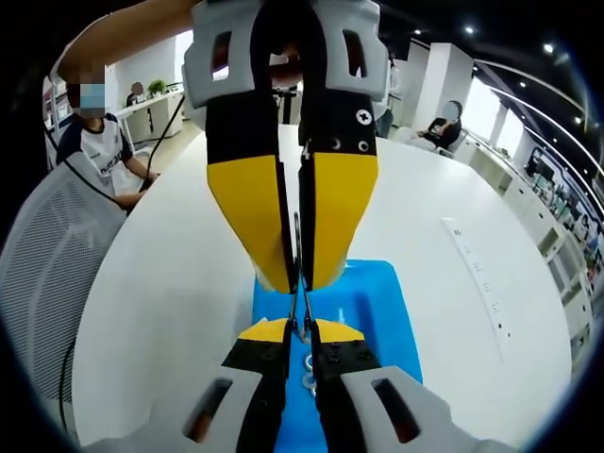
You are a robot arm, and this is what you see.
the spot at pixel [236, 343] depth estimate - 74 mm.
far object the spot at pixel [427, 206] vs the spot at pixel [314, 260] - The spot at pixel [427, 206].
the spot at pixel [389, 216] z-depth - 307 mm.
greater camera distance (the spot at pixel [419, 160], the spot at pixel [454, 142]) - The spot at pixel [454, 142].
